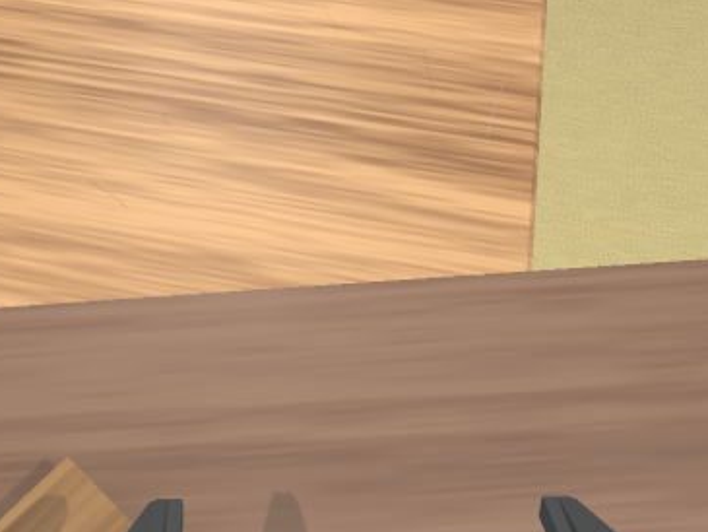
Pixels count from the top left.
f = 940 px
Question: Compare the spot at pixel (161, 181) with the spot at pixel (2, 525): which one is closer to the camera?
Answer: The spot at pixel (2, 525)

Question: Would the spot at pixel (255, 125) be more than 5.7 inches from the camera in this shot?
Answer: Yes

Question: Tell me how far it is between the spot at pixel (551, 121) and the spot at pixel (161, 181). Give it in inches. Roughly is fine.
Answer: 38 inches

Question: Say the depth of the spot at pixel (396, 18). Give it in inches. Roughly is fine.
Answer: 13 inches

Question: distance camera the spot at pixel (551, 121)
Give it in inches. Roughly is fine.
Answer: 46 inches

